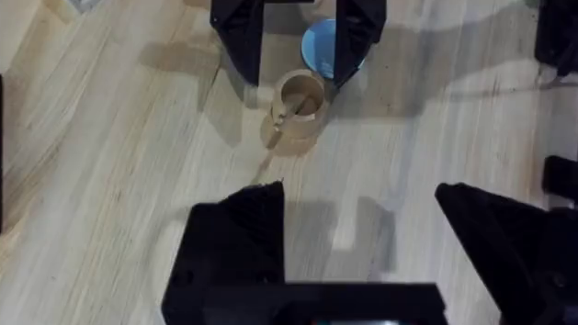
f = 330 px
pixel (96, 149) depth from viewpoint: 369 millimetres.
pixel (32, 202) z-depth: 351 millimetres.
3D dist pixel (32, 202) to pixel (96, 149): 83 millimetres.
depth at pixel (119, 212): 355 millimetres.
